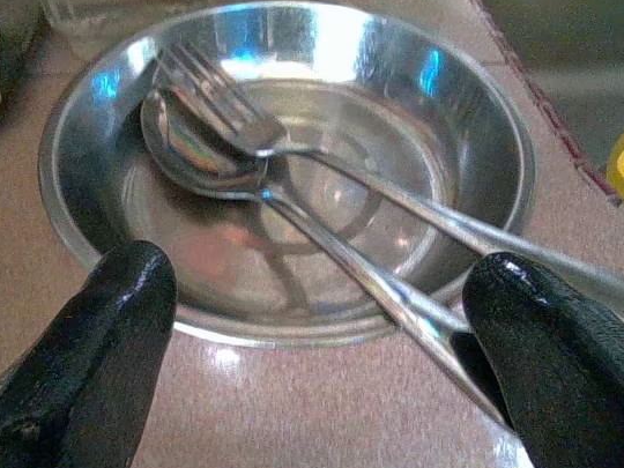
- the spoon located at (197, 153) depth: 17.6 cm.
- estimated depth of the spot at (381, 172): 18.8 cm.
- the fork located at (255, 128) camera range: 18.3 cm.
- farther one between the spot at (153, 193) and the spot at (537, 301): The spot at (153, 193).
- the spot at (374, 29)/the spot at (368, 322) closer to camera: The spot at (368, 322).
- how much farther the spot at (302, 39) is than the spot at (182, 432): 7.4 cm.
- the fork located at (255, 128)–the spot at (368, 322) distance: 8.8 cm.
